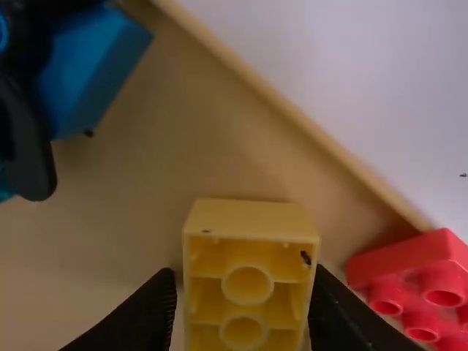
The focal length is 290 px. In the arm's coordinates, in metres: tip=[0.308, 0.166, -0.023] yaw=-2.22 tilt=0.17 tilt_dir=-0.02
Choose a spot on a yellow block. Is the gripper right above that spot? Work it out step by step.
Yellow block: at (248, 219)
Where the gripper would land: (241, 281)
Offset right in the picture ≈ 0.004 m
Offset up in the picture ≈ 0.028 m
Picture right, in the arm's axes = (cos(yaw), sin(yaw)) = (cos(-2.22), sin(-2.22)) = (-0.605, -0.797)
Picture up, in the arm's axes = (-sin(yaw), cos(yaw)) = (0.797, -0.605)
Move = offset right * picture right + offset up * picture up = 0.004 * (-0.605, -0.797) + 0.028 * (0.797, -0.605) = (0.020, -0.020) m
New position = tip + move = (0.308, 0.166) + (0.020, -0.020) = (0.328, 0.146) m
Distance to move = sqrt(0.020^2 + (-0.020)^2) = 0.028 m
Lined up (within 0.02 m)? 0.028 >= 0.02, so no
